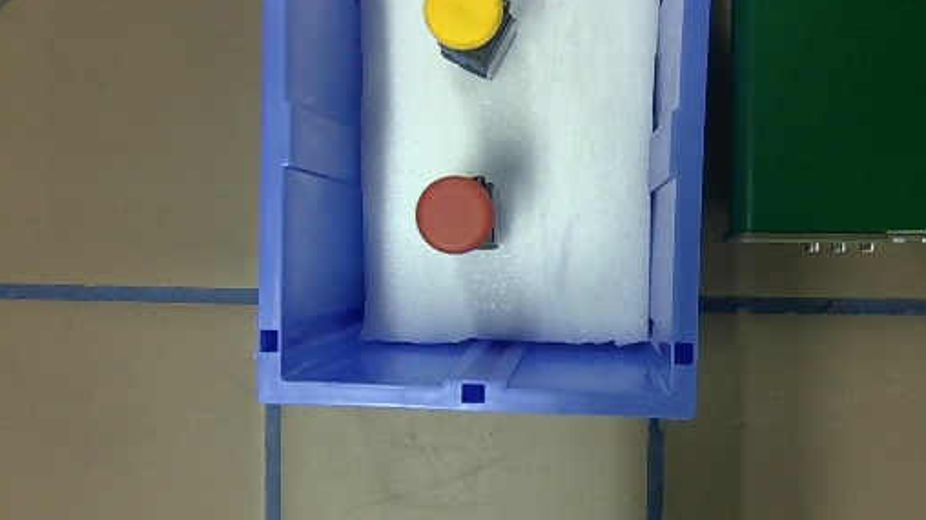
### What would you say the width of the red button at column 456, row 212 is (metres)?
0.04m

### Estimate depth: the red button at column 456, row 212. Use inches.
16in

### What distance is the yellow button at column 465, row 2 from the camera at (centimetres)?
41cm

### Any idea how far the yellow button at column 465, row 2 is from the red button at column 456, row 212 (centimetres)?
10cm

